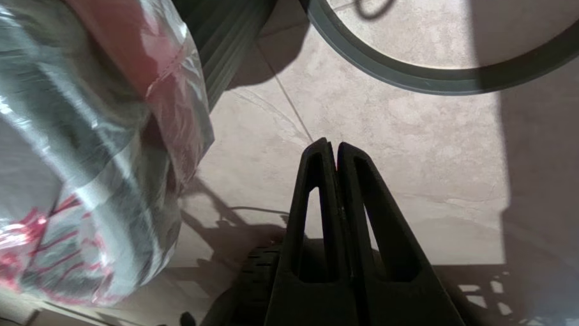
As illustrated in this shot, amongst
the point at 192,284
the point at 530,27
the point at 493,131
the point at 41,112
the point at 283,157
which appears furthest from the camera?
the point at 192,284

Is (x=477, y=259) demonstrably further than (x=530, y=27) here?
Yes

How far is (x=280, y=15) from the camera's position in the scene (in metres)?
0.390

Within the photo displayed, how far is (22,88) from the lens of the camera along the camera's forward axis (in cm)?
14.1

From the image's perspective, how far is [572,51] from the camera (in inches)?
12.13

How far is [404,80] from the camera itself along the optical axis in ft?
1.215

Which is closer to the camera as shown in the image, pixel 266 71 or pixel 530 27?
pixel 530 27

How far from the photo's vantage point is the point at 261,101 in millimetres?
466

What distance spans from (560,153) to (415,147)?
0.136 metres

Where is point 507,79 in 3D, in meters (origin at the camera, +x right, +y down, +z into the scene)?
(0.183, -0.070, 0.341)

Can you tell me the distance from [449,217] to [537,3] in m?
0.269

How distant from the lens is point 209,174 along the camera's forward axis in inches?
23.29

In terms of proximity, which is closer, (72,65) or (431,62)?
(72,65)

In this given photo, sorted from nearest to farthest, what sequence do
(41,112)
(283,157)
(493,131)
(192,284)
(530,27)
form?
(41,112), (530,27), (493,131), (283,157), (192,284)

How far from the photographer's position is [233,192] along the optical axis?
604 mm

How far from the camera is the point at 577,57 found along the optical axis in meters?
0.317

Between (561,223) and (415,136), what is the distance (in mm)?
198

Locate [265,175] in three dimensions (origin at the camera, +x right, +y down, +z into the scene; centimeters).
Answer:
(-3.3, 1.7, 55.3)

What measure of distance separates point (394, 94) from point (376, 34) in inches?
2.58

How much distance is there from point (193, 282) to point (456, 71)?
73.2 cm

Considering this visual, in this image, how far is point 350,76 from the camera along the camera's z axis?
1.334ft

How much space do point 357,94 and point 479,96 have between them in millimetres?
116

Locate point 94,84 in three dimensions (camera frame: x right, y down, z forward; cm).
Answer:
(-7.3, -2.9, 15.6)
